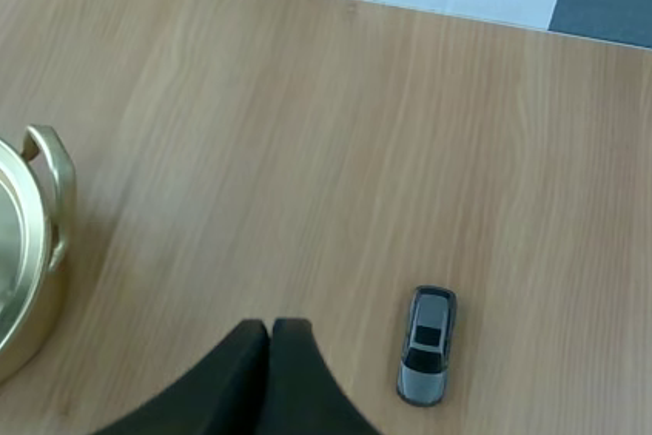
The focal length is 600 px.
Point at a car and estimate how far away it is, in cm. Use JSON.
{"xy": [423, 372], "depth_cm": 33.0}
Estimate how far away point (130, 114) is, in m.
0.423
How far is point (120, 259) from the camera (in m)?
0.382
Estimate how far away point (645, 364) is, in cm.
34.2
